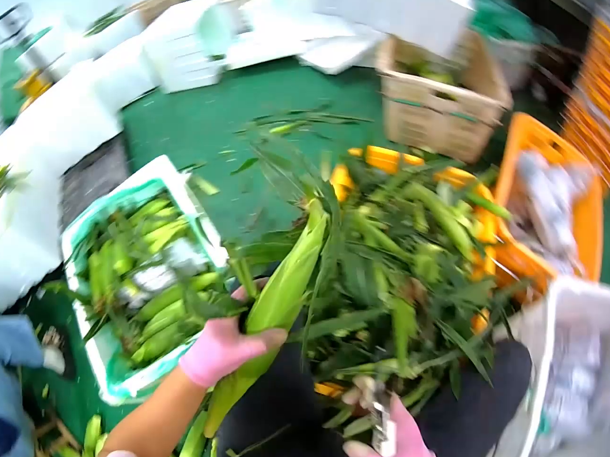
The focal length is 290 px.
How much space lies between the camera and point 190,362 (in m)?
0.296

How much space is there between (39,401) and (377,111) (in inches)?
82.47

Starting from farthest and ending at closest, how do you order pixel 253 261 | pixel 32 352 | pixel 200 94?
pixel 200 94, pixel 32 352, pixel 253 261

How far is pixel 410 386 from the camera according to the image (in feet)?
1.587

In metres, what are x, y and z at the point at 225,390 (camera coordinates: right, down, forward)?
(-0.100, 0.220, 0.339)

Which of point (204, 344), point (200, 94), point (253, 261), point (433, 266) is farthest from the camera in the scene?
point (200, 94)

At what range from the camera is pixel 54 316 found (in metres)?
0.950

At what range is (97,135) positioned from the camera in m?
1.302

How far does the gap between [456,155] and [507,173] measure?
0.327m

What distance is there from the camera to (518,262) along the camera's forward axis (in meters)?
0.617

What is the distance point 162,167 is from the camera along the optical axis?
2.590 ft

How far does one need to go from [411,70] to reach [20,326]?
196.9 centimetres

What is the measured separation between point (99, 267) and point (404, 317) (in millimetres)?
837

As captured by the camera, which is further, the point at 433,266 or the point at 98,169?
the point at 98,169

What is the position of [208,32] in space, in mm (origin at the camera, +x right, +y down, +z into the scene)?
(-585, -1371, 1589)

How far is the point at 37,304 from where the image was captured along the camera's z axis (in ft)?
3.192

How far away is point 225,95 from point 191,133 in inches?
12.48

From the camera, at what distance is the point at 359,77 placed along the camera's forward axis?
1.466m

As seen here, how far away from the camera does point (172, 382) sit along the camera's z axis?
0.291 meters

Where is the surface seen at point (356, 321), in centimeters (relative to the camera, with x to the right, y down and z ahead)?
(10.2, 17.4, 53.0)

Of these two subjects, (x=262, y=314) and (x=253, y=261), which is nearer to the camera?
(x=262, y=314)

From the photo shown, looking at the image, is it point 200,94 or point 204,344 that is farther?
point 200,94

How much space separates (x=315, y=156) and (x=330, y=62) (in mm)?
557
